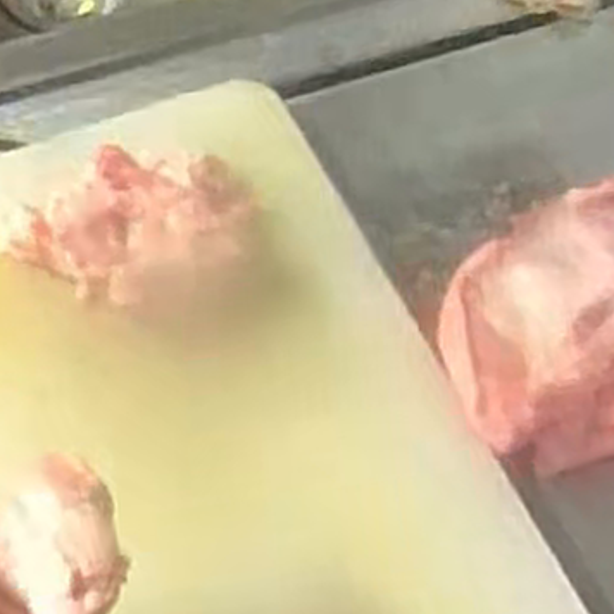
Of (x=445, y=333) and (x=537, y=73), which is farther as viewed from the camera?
(x=537, y=73)

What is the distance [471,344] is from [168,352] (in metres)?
0.123

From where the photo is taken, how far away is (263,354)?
0.571 m

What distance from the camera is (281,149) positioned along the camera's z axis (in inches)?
23.72

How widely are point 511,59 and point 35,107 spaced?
9.22 inches

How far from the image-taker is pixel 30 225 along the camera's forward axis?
22.68 inches

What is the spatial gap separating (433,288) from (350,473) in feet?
0.356

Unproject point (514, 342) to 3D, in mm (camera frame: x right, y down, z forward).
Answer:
(83, 14, 562)

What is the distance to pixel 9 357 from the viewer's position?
557 millimetres

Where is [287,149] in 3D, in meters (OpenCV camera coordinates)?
(-0.009, -0.069, 0.603)

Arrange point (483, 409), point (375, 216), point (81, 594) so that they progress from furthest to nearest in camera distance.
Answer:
point (375, 216) > point (483, 409) > point (81, 594)

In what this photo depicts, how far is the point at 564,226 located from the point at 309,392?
0.132 meters

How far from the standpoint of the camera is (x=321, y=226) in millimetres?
590

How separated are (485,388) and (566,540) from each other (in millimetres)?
67

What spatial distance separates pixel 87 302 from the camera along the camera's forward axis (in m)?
0.571

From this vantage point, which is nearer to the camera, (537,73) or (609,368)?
(609,368)

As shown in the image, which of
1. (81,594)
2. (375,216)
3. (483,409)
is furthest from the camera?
(375,216)

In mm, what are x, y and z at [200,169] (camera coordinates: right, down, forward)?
(-45, -58, 586)

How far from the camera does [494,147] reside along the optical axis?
2.175 ft

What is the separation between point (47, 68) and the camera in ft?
2.195

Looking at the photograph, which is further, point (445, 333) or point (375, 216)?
point (375, 216)

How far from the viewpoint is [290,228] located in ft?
1.932

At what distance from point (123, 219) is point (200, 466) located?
0.106 m
